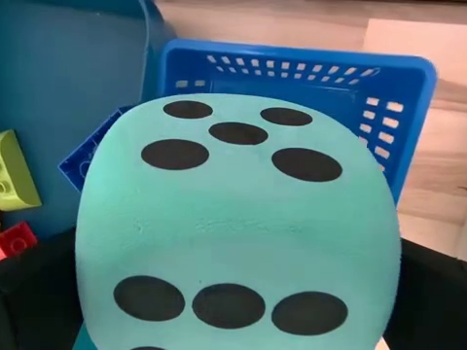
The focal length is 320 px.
Suppose the lens faces north horizontally: is the blue basket at [369, 88] more to the east or west of the image centre?
=> East
After a left-right mirror of this image, would the part of the blue basket at [369, 88] sit in the right or left half?
=> Left
